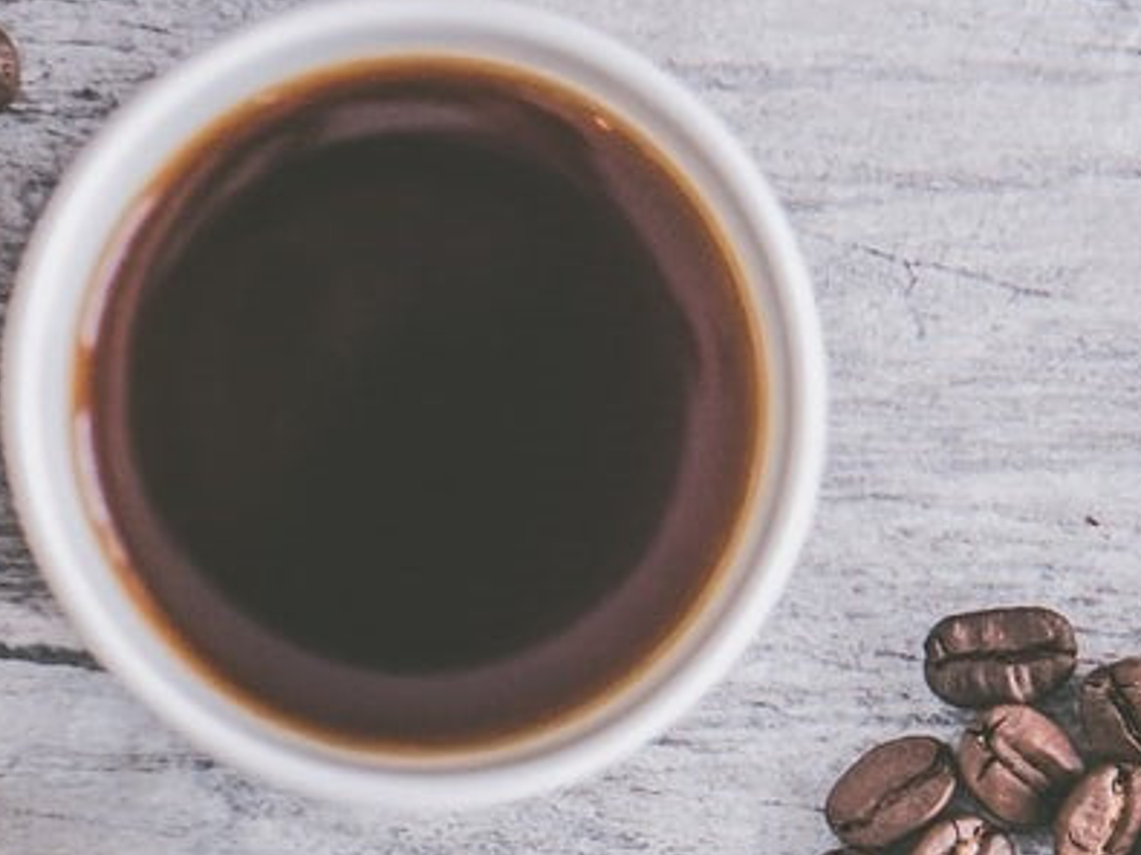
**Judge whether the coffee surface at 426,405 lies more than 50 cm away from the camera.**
nope

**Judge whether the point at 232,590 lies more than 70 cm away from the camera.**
nope

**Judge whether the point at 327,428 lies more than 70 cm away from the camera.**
nope

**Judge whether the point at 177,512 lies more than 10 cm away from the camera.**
yep

